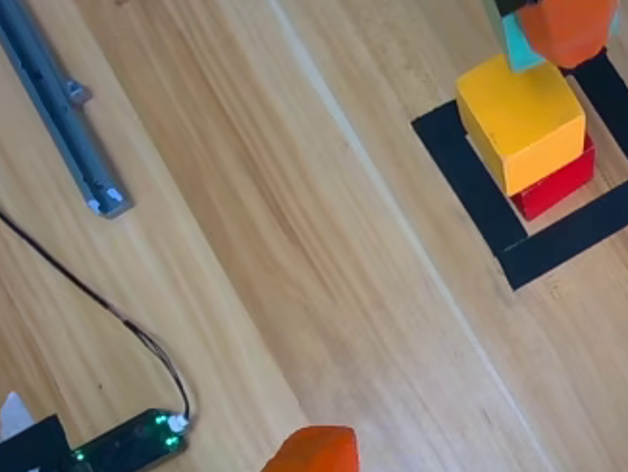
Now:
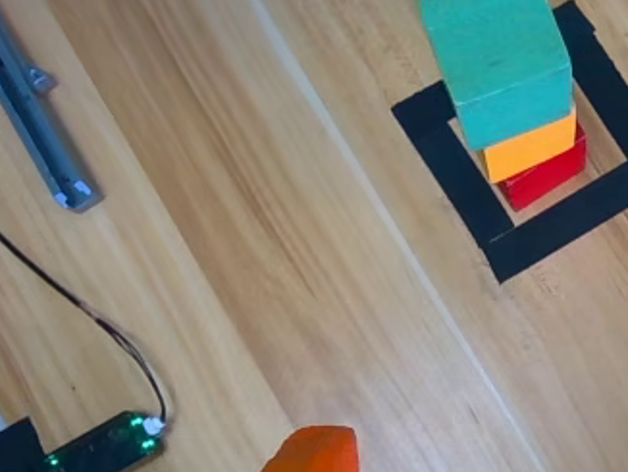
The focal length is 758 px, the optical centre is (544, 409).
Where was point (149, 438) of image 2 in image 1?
[173, 435]
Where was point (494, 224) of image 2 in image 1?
[508, 234]
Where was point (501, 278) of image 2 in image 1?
[515, 285]
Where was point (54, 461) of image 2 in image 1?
[81, 456]
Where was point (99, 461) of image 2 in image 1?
[124, 457]
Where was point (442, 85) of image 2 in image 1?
[460, 102]
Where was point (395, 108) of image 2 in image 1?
[415, 123]
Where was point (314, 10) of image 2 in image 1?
[339, 29]
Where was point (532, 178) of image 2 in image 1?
[544, 188]
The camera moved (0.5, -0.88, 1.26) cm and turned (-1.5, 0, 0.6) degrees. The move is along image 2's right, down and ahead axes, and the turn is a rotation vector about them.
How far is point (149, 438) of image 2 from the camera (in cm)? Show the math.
In image 1: (173, 435)
Lens distortion: small
With the camera's turn undone = (173, 435) rotated by (1.5, 0, -0.6) degrees = (173, 419)
Shift in x = 173 - 149 = 24 px
Pixels from centre = 173 - 544 = -371 px
Depth = (focal length * move right - pixels from centre * move ahead) / shift = (758 * 0.5 - (-371) * 1.26) / 24 = (379 - (-467.46)) / 24 = 846.46 / 24 = 35.3 cm
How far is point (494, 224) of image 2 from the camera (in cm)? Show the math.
In image 1: (508, 234)
Lens distortion: small
With the camera's turn undone = (508, 234) rotated by (1.5, 0, -0.6) degrees = (506, 213)
Shift in x = 506 - 494 = 12 px
Pixels from centre = 506 - 544 = -38 px
Depth = (focal length * move right - pixels from centre * move ahead) / shift = (758 * 0.5 - (-38) * 1.26) / 12 = (379 - (-47.88)) / 12 = 426.88 / 12 = 35.6 cm
